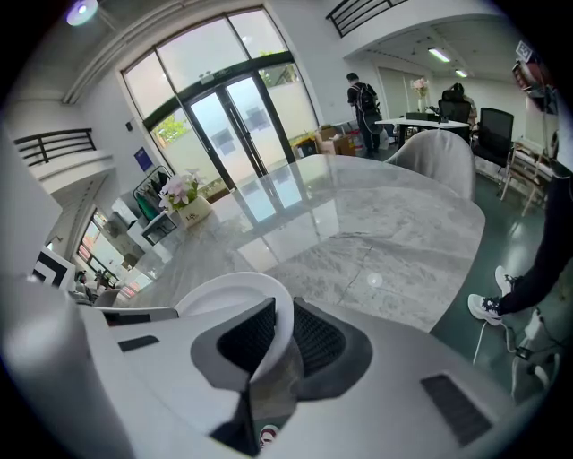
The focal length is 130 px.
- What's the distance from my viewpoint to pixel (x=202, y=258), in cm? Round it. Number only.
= 26
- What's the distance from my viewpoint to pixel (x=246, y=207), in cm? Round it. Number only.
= 36
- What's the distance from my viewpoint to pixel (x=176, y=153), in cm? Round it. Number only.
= 217
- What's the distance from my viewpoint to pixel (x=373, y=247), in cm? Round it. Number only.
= 13
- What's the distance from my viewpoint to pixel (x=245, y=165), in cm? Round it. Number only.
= 276
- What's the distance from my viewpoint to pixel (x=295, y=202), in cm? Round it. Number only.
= 28
